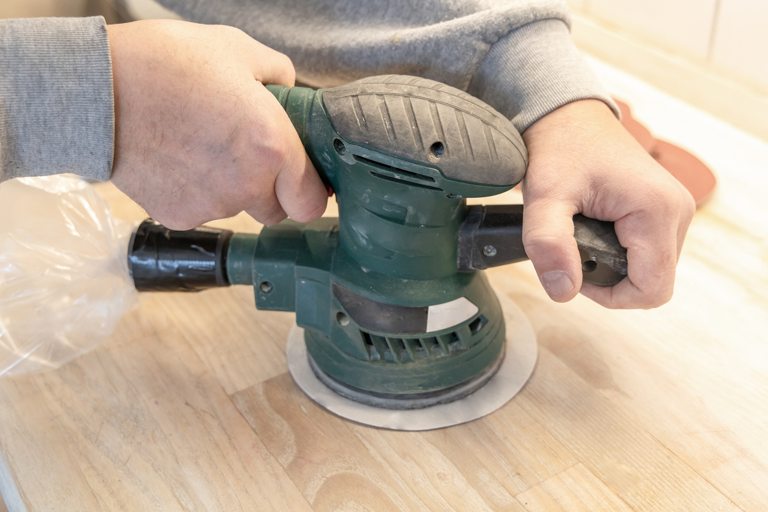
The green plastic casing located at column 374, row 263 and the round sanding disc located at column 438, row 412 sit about 3.9 in from each other.
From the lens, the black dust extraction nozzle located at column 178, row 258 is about 22.8 in away.
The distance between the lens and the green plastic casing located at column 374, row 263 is 21.4 in.
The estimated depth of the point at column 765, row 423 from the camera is 21.4 in.
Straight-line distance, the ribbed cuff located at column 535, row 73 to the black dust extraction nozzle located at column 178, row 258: 9.7 in.
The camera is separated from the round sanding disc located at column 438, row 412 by 22.1 in.
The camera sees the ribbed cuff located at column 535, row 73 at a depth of 22.8 in.
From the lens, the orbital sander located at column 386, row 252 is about 21.2 in away.
